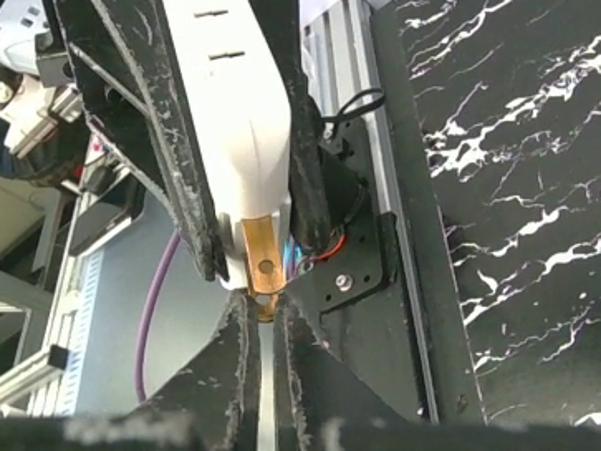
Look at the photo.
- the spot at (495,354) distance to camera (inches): 16.9
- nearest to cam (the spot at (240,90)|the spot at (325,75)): spot at (240,90)
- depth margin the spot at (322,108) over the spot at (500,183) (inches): 8.1
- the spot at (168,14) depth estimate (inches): 5.3
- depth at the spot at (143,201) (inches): 35.1
